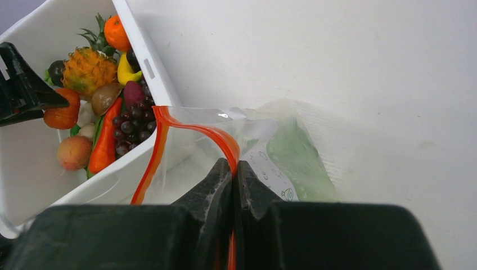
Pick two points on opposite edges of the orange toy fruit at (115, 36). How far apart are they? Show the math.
Physical size ≈ 6.5 cm
Opposite edges: (109, 19), (122, 51)
Size in pixels = √((122 - 109)² + (51 - 19)²) = 35 px
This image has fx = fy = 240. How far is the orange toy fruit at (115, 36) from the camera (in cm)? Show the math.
Distance = focal length × physical size / size in pixels = 240 × 6.5 / 35 = 44.6 cm
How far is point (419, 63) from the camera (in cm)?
36.0
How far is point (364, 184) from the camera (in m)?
0.342
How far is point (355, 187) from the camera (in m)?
0.345
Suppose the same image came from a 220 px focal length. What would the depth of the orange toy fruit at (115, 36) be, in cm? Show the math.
Distance = focal length × physical size / size in pixels = 220 × 6.5 / 35 = 40.9 cm
